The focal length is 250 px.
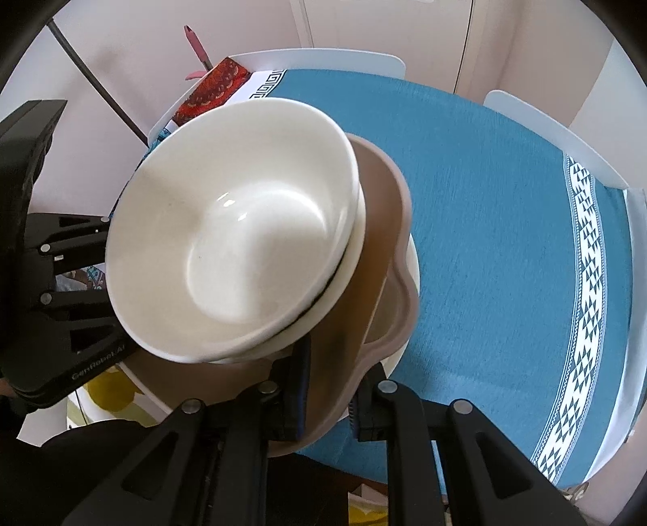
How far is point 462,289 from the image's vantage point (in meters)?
0.186

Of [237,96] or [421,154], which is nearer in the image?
[421,154]

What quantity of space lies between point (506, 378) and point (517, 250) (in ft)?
0.399

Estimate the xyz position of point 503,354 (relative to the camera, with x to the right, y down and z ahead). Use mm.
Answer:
(154, 67, 163)

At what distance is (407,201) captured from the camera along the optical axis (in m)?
0.089

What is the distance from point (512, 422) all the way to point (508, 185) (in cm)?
24.3

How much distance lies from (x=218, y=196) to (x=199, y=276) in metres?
0.044

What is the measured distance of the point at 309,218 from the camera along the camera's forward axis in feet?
0.377

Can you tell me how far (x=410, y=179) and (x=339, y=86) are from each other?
186mm

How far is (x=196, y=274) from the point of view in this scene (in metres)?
0.113

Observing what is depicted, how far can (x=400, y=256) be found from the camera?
88 mm

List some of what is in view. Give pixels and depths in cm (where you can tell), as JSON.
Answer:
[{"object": "beige scalloped plate", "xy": [380, 259]}, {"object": "teal cloth", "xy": [485, 202], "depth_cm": 20.6}]

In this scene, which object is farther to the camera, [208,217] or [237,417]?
[208,217]

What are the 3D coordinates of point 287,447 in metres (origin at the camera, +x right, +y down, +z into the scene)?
(-0.012, 0.063, 0.075)

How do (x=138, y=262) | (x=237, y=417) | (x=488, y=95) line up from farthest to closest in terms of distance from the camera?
1. (x=488, y=95)
2. (x=138, y=262)
3. (x=237, y=417)

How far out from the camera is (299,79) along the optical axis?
0.931 ft

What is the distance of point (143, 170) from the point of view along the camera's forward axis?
0.088 m

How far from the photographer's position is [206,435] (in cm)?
6.1
